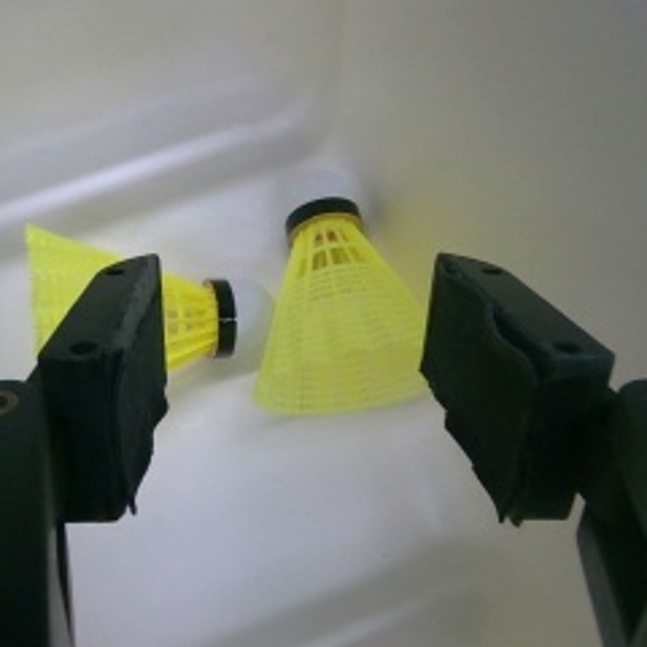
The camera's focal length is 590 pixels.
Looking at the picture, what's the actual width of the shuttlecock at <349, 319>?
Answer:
roughly 41 millimetres
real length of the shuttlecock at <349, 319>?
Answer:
It's about 75 millimetres long.
